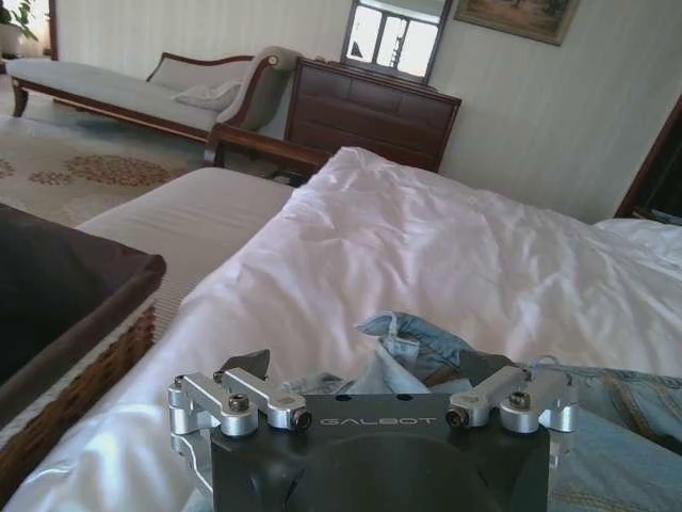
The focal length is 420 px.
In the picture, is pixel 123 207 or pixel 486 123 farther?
pixel 486 123

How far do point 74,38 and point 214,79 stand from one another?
1.30m

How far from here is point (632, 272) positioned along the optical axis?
1.10 metres

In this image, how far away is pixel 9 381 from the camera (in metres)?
0.30

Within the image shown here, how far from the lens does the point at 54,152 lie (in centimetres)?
255.5

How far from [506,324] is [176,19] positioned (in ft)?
11.83

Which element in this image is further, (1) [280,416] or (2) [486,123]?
(2) [486,123]

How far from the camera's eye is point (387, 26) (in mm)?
3076

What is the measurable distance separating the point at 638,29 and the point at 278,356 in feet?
12.18

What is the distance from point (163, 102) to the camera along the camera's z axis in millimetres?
2796

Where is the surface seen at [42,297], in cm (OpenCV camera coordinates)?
(-37.0, 4.4, 51.0)

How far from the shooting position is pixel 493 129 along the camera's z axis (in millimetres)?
3300

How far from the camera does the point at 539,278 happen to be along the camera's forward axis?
85.3 centimetres

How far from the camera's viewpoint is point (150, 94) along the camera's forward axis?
113.76 inches

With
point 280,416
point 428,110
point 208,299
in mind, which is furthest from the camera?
point 428,110

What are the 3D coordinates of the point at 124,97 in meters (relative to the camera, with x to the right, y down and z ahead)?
(-1.476, -1.100, 2.803)

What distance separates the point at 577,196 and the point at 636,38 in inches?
45.50

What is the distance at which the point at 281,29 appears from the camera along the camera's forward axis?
3.19 m

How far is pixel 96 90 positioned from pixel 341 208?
8.961ft

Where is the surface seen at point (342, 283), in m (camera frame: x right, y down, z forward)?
(-0.001, 0.032, 0.619)

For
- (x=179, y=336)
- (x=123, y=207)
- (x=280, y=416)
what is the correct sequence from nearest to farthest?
1. (x=280, y=416)
2. (x=179, y=336)
3. (x=123, y=207)

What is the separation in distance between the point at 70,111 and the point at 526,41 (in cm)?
362.8

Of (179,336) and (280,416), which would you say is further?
(179,336)
